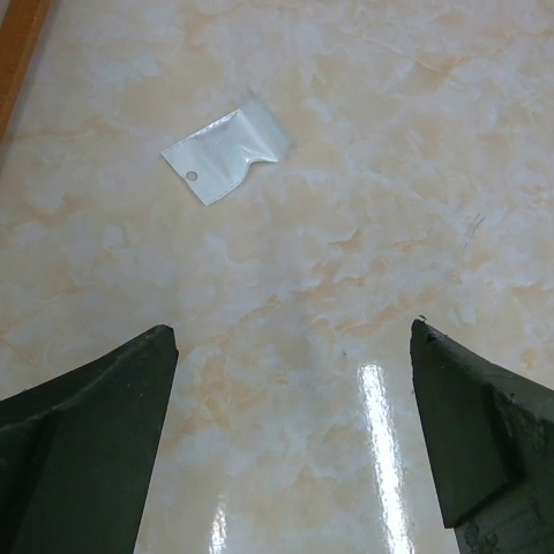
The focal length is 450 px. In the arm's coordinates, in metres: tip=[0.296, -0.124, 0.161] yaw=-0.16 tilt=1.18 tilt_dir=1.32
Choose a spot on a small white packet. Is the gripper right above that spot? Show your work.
Small white packet: pixel (214, 158)
Going straight down, the gripper lands at: (242, 374)
Gap right in the picture ≈ -0.026 m
Gap up in the picture ≈ 0.144 m
Picture right, in the arm's axes = (cos(yaw), sin(yaw)) = (cos(-0.16), sin(-0.16)) = (0.987, -0.159)
Picture up, in the arm's axes = (-sin(yaw), cos(yaw)) = (0.159, 0.987)
Move = gap right * picture right + gap up * picture up = -0.026 * (0.987, -0.159) + 0.144 * (0.159, 0.987) = (-0.003, 0.146) m
Goal = tip + move = (0.296, -0.124) + (-0.003, 0.146) = (0.293, 0.022) m
Distance to move = sqrt((-0.003)^2 + 0.146^2) = 0.146 m
Lined up (within 0.02 m)? 0.146 >= 0.02, so no
